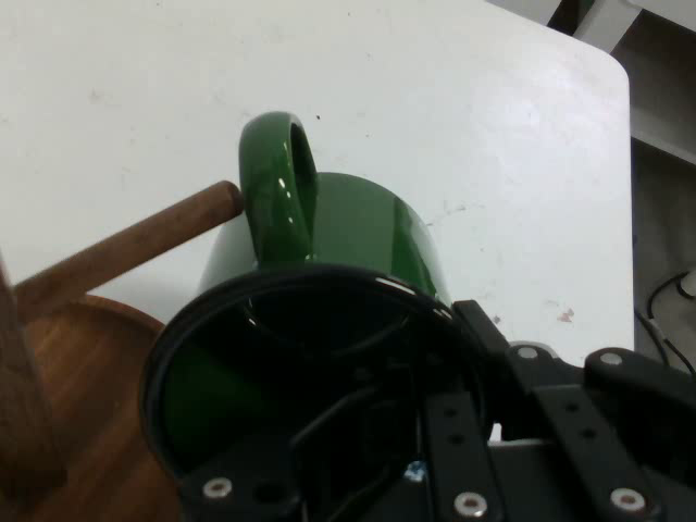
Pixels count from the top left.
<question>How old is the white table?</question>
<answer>I can't tell the table's age from the photo.</answer>
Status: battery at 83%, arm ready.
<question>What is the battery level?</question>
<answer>The battery is at 83%.</answer>
<question>Using depth, how far is the low peg near (121, 251) from the point at (415, 126)? Roughly is fine.</question>
<answer>32 cm.</answer>
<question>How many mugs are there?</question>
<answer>There is one mug.</answer>
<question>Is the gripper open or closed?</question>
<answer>It looks closed on a rim.</answer>
<question>depth check: the point at (415, 126) beyond the low peg near (121, 251)? Write 1 for yes and 0 for no.</question>
<answer>1</answer>
